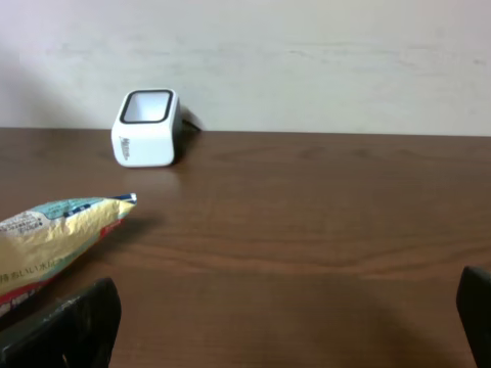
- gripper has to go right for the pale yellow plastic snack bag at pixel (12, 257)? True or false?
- False
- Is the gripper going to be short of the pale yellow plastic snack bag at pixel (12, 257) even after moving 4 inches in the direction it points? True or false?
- True
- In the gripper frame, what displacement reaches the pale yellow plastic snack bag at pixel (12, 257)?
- Left: 8.0 inches, then down: 3.3 inches, then forward: 5.1 inches
